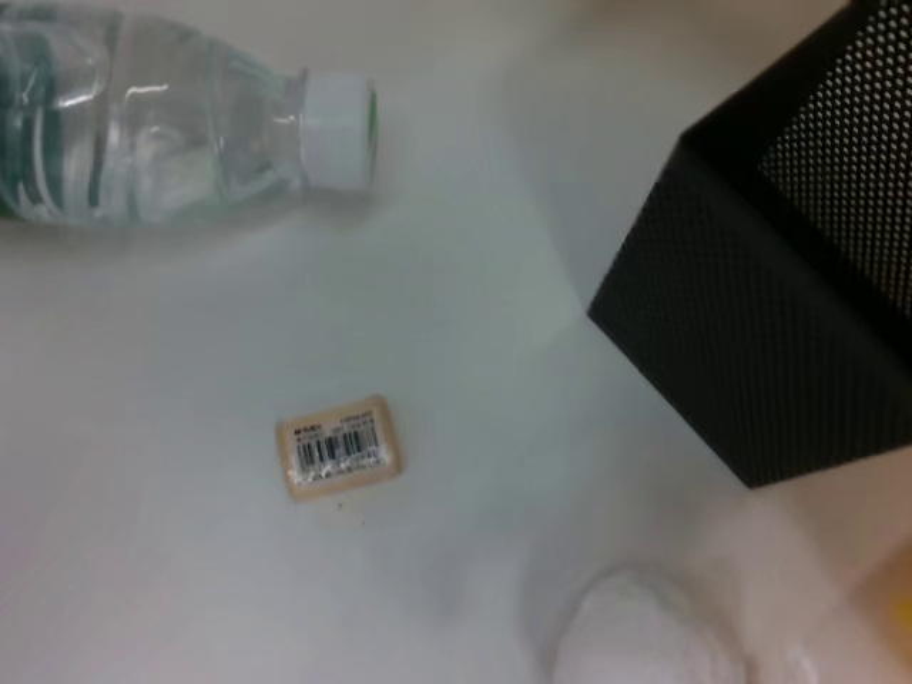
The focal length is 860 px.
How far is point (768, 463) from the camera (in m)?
0.227
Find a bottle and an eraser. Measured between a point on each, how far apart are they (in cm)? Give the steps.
Bottle: pixel (137, 120), depth ≈ 22.6 cm
Eraser: pixel (337, 449), depth ≈ 24.8 cm
Offset in the image plane ≈ 10.1 cm
Depth offset = 24.8 - 22.6 = 2.2 cm
Total distance = √(offset in the image plane² + depth offset²) = √(10.1² + 2.2²) = 10.3 cm
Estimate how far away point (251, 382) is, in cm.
25.8
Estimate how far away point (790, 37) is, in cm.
28.9
